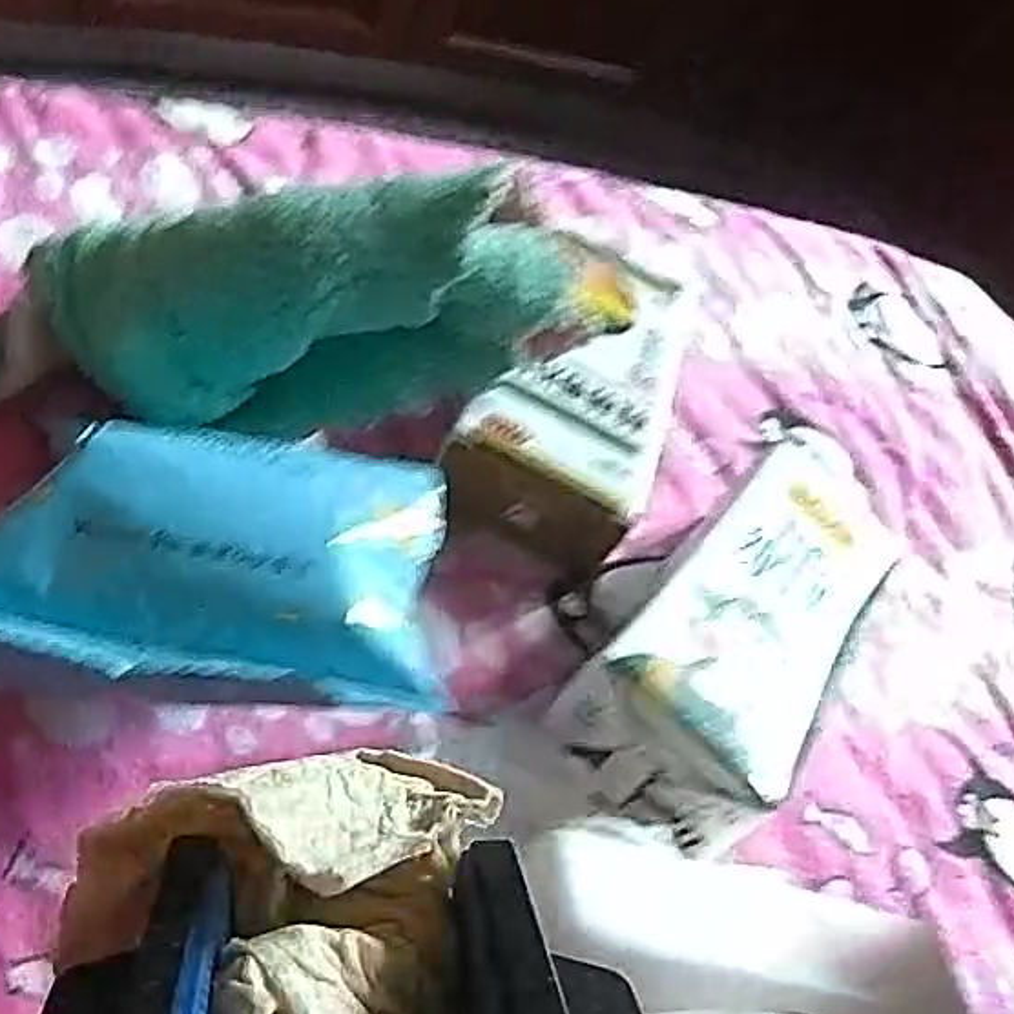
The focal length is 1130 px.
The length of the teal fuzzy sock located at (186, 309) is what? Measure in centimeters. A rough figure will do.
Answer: ~9 cm.
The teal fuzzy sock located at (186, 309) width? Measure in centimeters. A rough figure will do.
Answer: ~4 cm.
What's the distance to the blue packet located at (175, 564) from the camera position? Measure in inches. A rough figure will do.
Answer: ~7 in.
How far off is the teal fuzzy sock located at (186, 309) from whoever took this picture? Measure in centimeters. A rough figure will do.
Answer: ~24 cm.
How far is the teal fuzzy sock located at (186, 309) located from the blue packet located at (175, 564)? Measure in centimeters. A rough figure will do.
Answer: ~9 cm.
